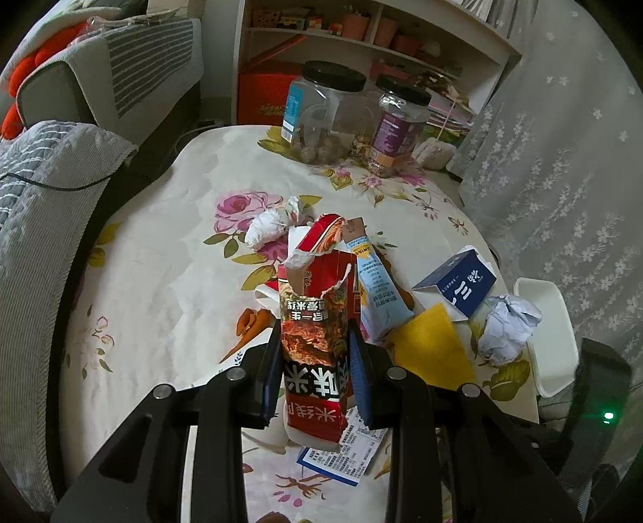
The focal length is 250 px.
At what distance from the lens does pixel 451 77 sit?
0.795 metres

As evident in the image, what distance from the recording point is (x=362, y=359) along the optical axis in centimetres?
8.5

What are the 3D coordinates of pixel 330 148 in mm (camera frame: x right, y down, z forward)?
(23, -197, 382)

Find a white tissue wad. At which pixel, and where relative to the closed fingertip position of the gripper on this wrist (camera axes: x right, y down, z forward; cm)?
[269,227], offset (-5.1, -7.6, 13.3)

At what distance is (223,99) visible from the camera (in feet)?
2.848

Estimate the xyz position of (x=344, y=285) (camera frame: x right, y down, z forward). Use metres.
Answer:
(0.011, 0.008, 0.103)

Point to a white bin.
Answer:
(551, 342)

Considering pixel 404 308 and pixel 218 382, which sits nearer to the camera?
pixel 218 382

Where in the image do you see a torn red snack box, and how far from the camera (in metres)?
(314, 322), 0.094 metres

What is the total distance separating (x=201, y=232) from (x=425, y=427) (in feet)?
0.943

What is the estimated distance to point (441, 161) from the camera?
92.7 cm

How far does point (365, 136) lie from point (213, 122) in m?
0.764

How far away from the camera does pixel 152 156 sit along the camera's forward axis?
51.1 cm

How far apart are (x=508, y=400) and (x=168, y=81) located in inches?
40.44

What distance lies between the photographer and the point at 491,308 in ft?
0.874

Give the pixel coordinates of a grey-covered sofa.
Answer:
(36,173)

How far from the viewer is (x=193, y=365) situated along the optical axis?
0.191 m

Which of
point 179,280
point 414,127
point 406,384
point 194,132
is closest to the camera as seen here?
point 406,384

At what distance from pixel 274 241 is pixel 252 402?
0.228m

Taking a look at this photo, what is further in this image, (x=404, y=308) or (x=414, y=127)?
(x=414, y=127)

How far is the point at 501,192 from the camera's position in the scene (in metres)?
0.586
